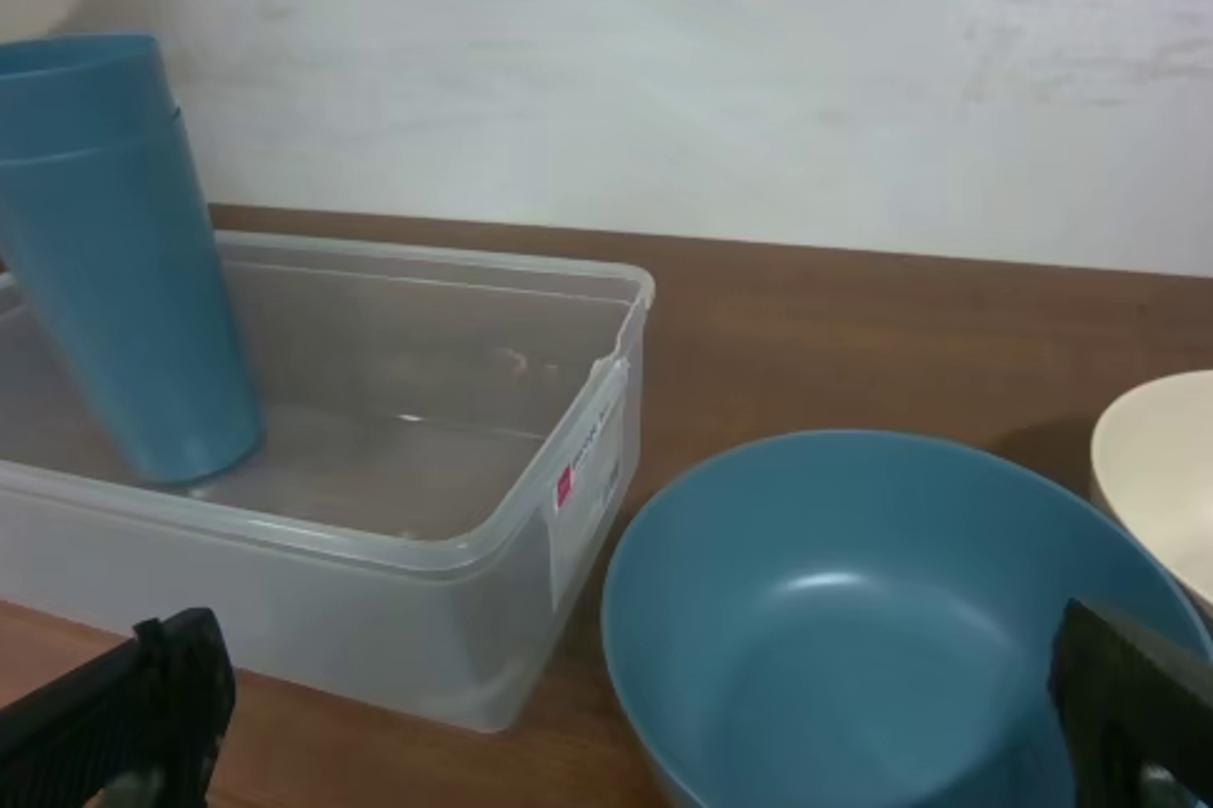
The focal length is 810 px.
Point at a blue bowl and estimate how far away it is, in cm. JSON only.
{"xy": [846, 574], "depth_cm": 31.2}
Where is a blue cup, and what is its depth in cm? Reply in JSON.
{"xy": [63, 93], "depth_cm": 30.0}
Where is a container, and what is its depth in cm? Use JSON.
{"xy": [386, 549], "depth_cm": 22.5}
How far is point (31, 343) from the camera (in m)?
0.39
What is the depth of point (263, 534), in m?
0.23
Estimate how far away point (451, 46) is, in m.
0.62
